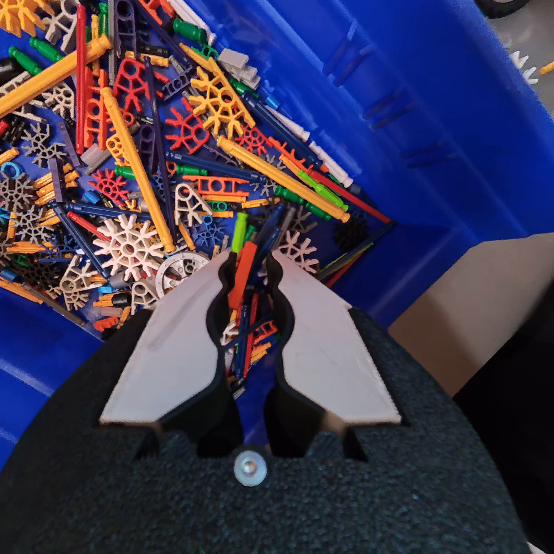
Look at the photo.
Input: I'd like to know the distance between pixel 338,104 and pixel 196,83. Give it in cm.
Output: Estimated: 7 centimetres.
Input: How far away from the viewer does pixel 413,409 sit? Give it in cm.
Output: It's 7 centimetres away.
Input: How far is pixel 338,104 from me, looking through this camera? Give it in cm.
Output: The depth is 13 centimetres.
Input: distance camera pixel 523,433
Give it in cm.
Output: About 21 centimetres.
